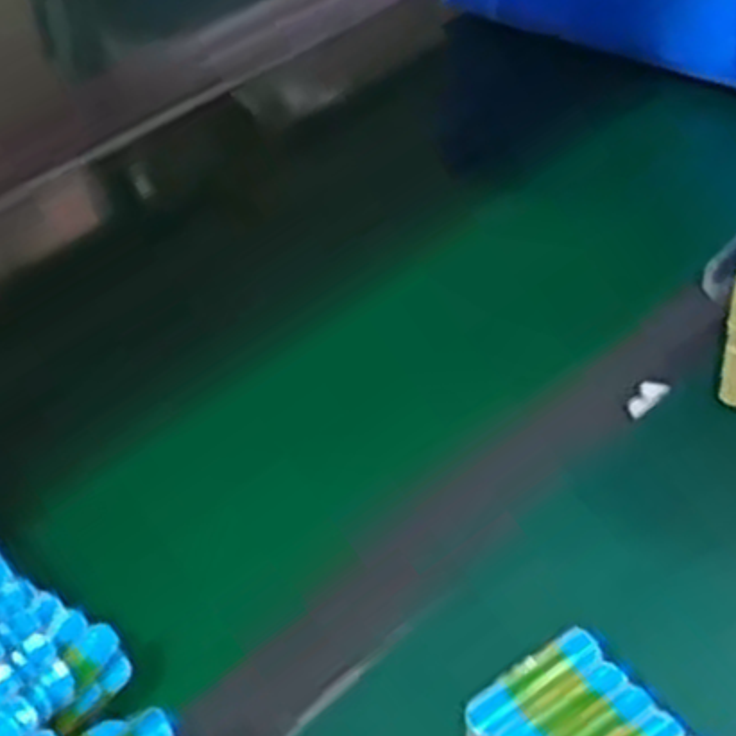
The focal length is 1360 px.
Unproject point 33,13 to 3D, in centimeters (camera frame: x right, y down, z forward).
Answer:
(-38.5, -40.9, 157.9)

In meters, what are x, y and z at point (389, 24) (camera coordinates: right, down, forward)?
(0.017, -0.278, 1.092)

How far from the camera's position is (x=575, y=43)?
1.02m

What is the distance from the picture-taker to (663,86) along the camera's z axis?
39.48 inches

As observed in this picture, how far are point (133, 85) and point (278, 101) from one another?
470 mm

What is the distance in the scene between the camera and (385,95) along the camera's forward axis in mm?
1103

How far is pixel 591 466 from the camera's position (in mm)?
705

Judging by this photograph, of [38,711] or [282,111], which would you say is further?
[282,111]

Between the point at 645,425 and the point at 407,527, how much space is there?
14.0 cm

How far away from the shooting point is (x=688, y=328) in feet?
2.48

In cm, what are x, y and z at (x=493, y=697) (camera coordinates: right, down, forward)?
(4.9, 12.9, 54.0)

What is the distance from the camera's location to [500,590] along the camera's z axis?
700 millimetres

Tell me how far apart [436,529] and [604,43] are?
45.8 cm

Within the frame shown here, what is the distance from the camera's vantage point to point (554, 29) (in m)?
1.03

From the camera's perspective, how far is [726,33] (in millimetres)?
942

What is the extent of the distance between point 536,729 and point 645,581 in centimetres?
17.6

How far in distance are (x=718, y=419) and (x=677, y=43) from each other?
0.38 metres

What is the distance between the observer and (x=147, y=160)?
118.8cm

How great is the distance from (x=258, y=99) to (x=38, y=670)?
68.3 cm
